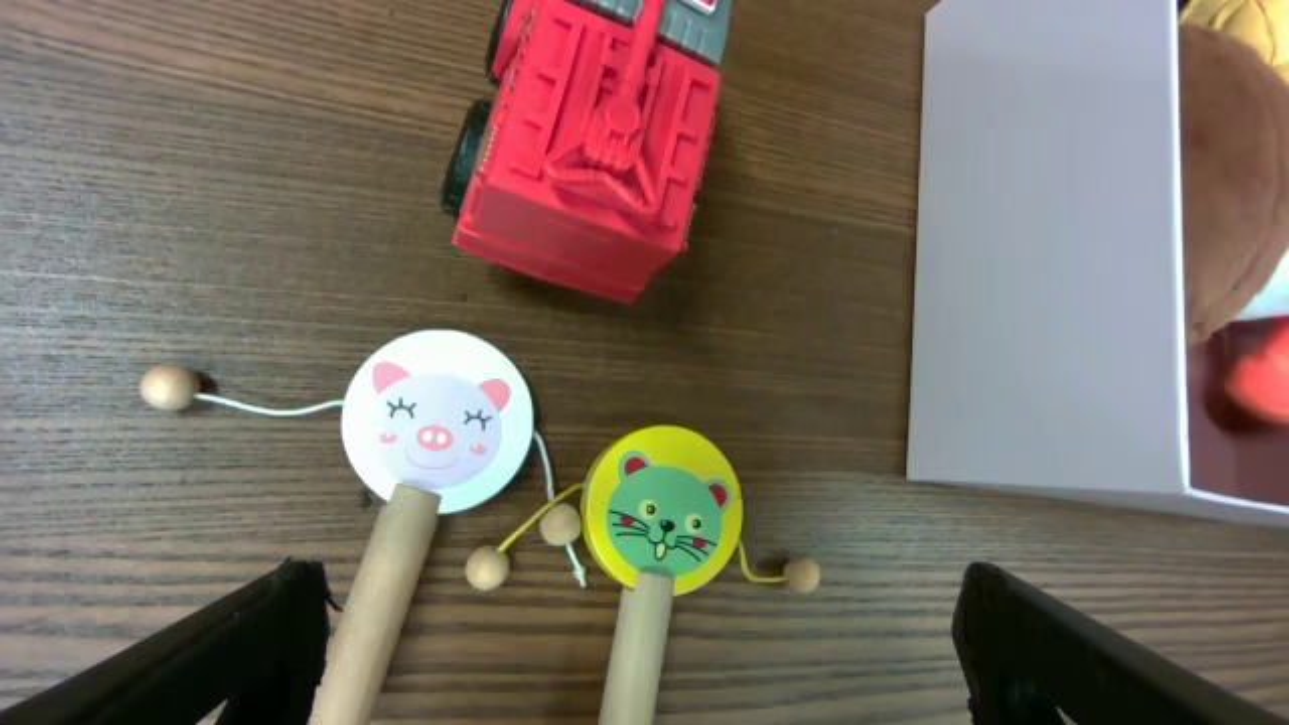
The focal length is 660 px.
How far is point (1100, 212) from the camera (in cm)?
17.6
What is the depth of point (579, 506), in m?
0.19
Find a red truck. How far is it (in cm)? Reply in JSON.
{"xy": [579, 154], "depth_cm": 13.3}
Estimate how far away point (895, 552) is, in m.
0.23
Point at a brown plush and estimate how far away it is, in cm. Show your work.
Pixel: (1233, 87)
Endpoints: (1234, 39), (1234, 315)
Size in pixels = 315 − 39 = 276 px
Real size ≈ 8.3 cm
Distance = focal length × real size ÷ size in pixels = 660 × 8.3 ÷ 276 = 19.8 cm
